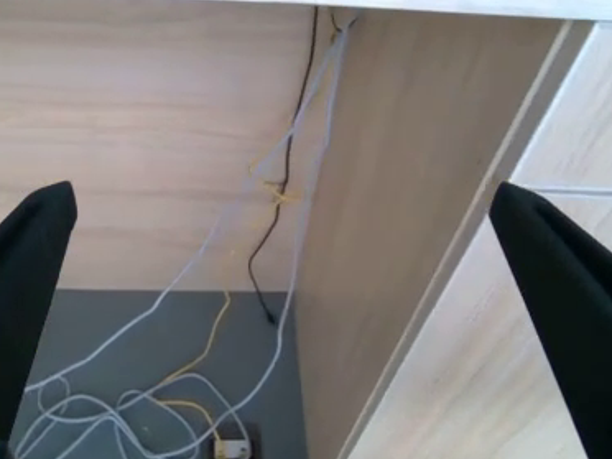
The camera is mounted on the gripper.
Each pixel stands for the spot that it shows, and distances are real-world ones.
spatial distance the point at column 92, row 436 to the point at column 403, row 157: 82.0 cm
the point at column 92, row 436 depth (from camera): 104.3 cm
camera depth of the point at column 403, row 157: 61.0 cm
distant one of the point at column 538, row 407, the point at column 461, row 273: the point at column 538, row 407
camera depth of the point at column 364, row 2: 28.1 cm
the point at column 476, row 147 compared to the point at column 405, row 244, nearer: the point at column 476, row 147
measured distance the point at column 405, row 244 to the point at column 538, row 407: 27.4 cm
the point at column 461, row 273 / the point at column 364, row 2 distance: 27.2 cm
